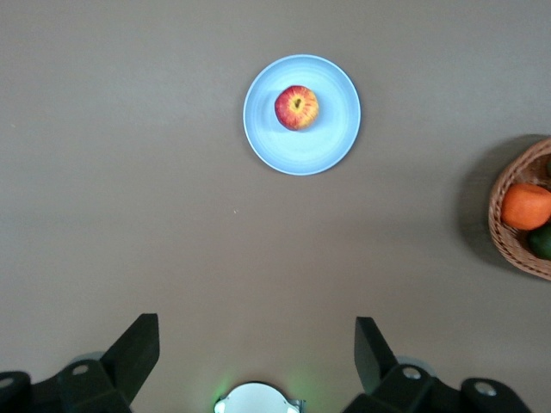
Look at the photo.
Give the depth of the red apple at (296, 108) relative to the camera. Give it in meters. A rough figure will do. 0.53 m.
From the camera's point of view, is the surface at (422, 294) or the surface at (389, 75) farther away? The surface at (422, 294).
What distance separates the oval wicker basket at (501, 224) from the camera? Give it in meters. A rough figure will do. About 0.56 m.
What distance separates the pale blue plate at (321, 152) from the oval wicker basket at (501, 224)? Give it in meters. A rough figure will do. I get 0.33 m.
Looking at this photo, what's the depth of the surface at (114, 382)? Give it in meters. A rough figure will do. Its depth is about 0.11 m.
Could you estimate how far the surface at (501, 330) is from the camera? Give it in meters. A rough figure will do. Close to 0.66 m.
distance from camera to the pale blue plate at (321, 152)? Give it in meters. A rough figure will do. About 0.59 m.
Depth of the surface at (15, 102) from the viewer? Give it in meters. A rough figure will do. 0.62 m, roughly.
